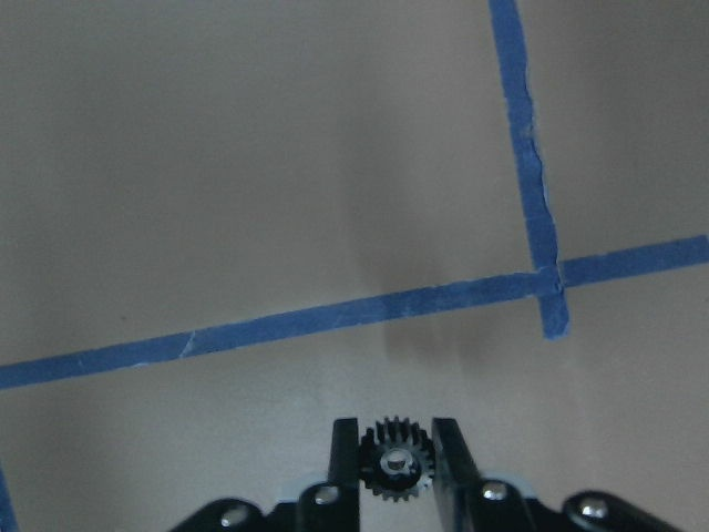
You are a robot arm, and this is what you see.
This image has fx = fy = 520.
further back: the blue tape lines located at x=547, y=290 or the small black toothed bearing gear located at x=396, y=467:
The blue tape lines.
the spot at x=588, y=39 depth (from camera):
17.5 centimetres.
Euclidean the blue tape lines located at x=547, y=290–the small black toothed bearing gear located at x=396, y=467:
8.8 centimetres.
